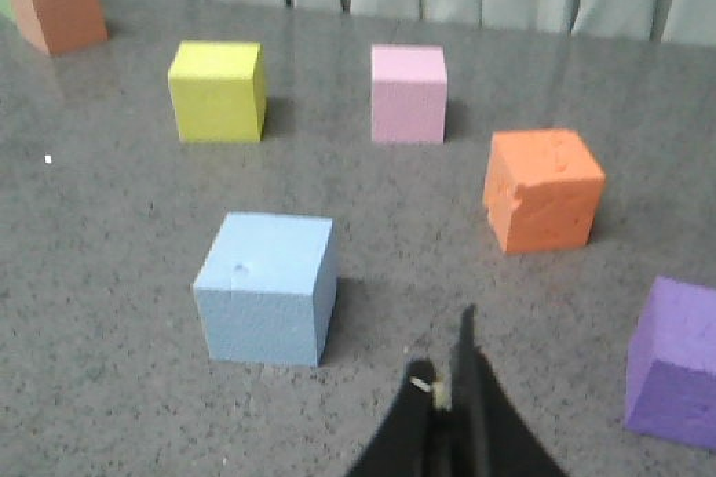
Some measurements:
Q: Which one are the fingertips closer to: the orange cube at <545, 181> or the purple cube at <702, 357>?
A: Of the orange cube at <545, 181> and the purple cube at <702, 357>, the one the claw is nearest to is the purple cube.
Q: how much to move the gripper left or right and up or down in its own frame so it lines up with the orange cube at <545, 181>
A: To center the orange cube at <545, 181> on the tool axis, the gripper moves 6.3 cm right and 5.3 cm down.
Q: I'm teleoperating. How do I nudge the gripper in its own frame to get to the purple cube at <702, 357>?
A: Measured from the fingertips in gripper coordinates, the purple cube at <702, 357> lies 12.1 cm right, 10.1 cm down and 18.2 cm forward.
